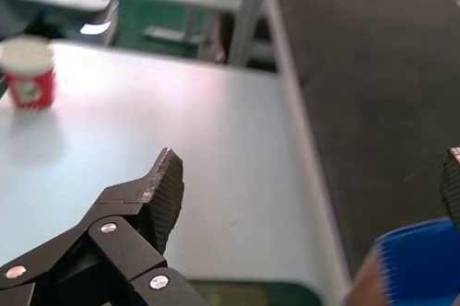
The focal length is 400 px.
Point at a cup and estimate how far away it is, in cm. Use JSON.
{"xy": [25, 72], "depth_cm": 62.4}
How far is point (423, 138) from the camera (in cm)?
51.2
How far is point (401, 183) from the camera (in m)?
0.437
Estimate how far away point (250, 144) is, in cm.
74.9
